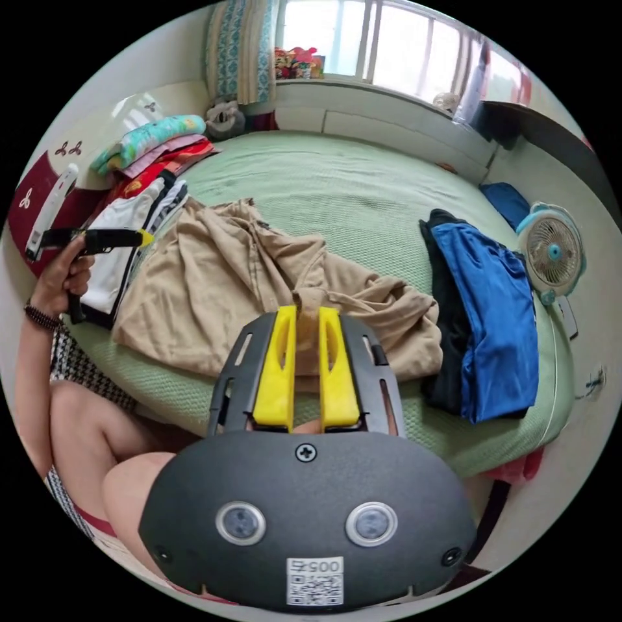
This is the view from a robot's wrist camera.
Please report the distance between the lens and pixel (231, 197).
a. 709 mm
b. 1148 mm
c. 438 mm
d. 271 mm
c
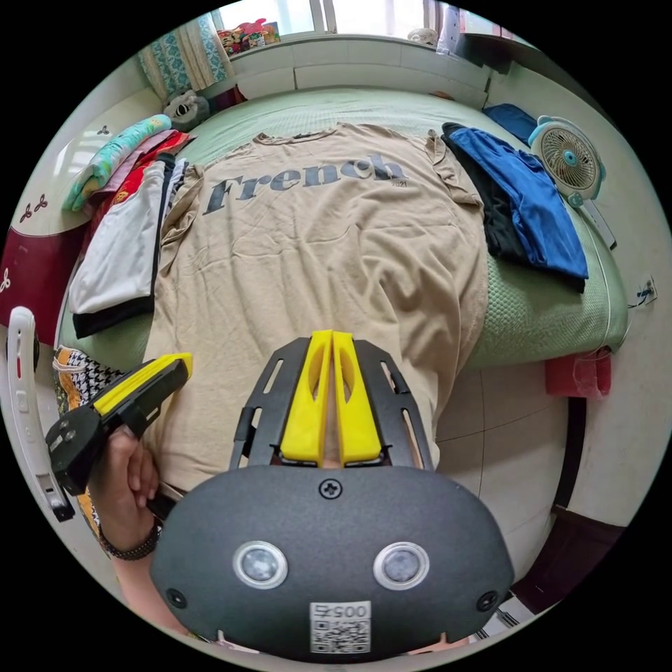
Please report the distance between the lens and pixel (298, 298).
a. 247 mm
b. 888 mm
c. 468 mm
a
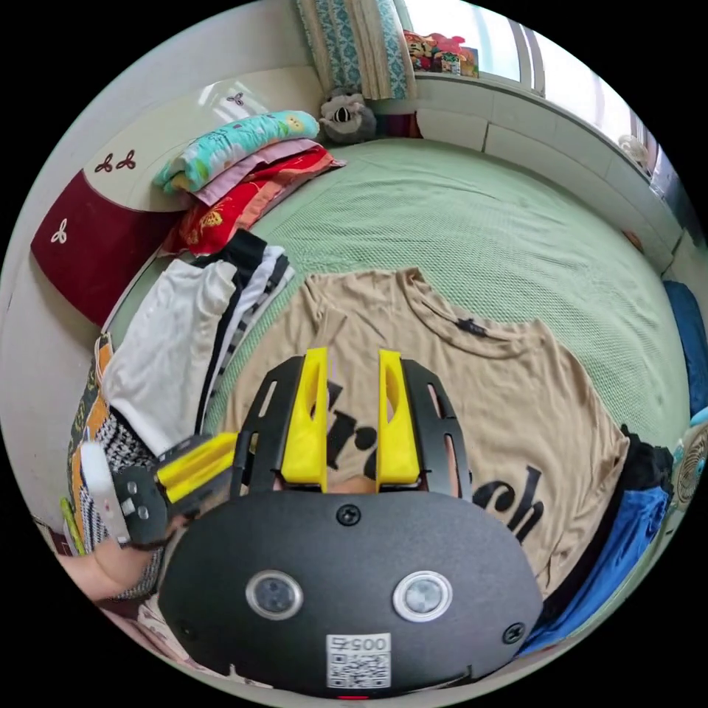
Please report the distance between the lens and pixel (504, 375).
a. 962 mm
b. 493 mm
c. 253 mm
c
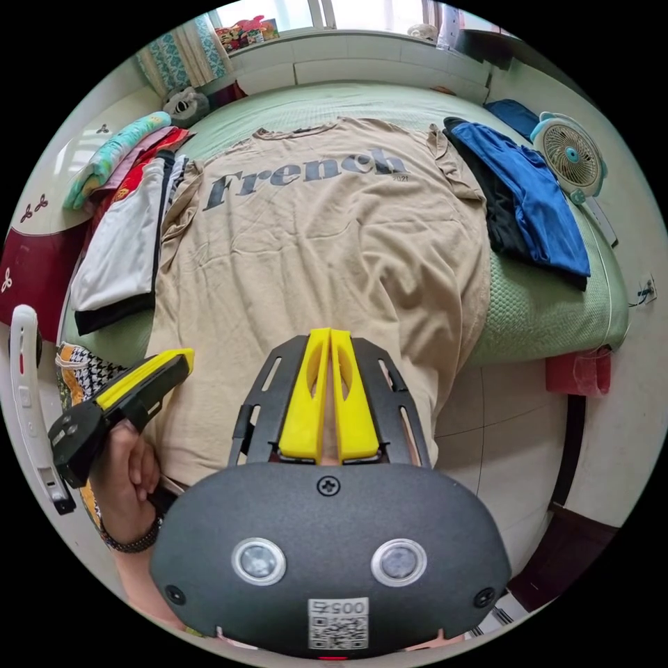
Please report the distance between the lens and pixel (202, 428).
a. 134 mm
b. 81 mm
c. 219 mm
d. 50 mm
c
